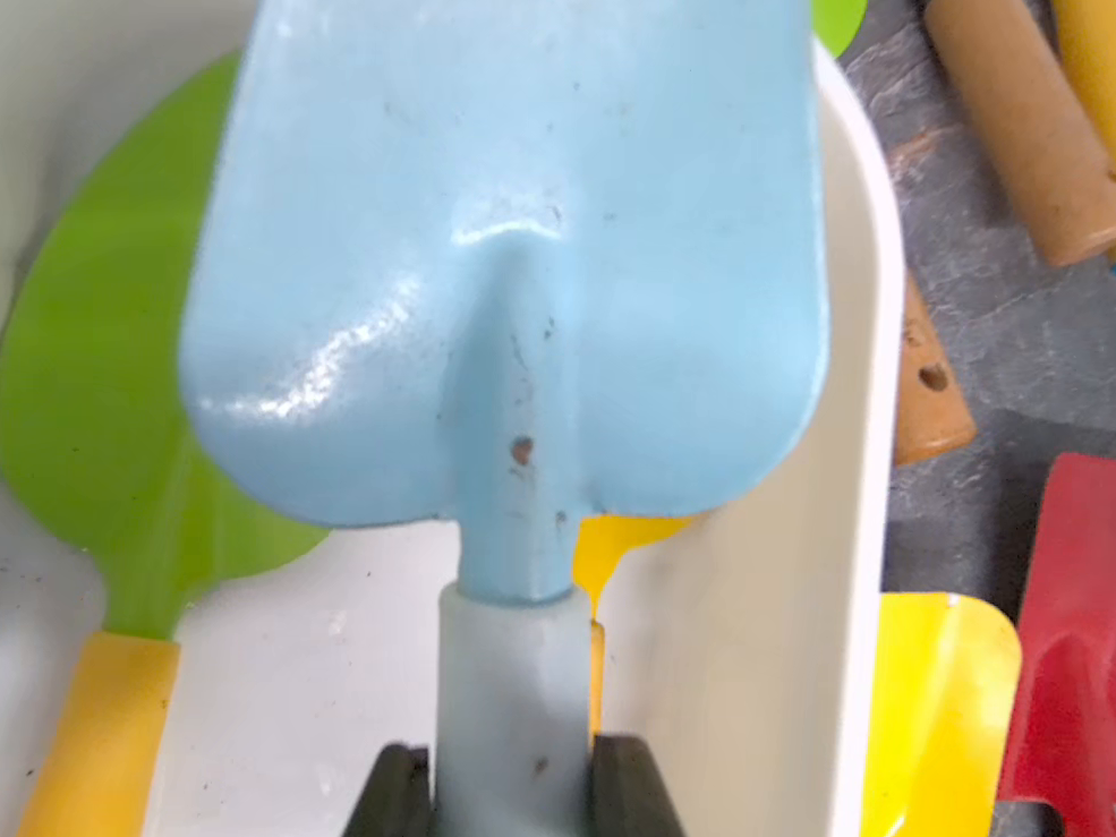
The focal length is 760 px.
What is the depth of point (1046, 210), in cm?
20.3
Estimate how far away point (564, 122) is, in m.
0.082
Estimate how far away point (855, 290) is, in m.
0.139
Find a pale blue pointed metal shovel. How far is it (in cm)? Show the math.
Position in the image: (503, 329)
Opposite edges: (181, 382), (820, 382)
Size in the image = 820 - 181 = 639 px
Physical size ≈ 6.8 cm
Depth = focal length × physical size / size in the image = 760 × 6.8 / 639 = 8.1 cm
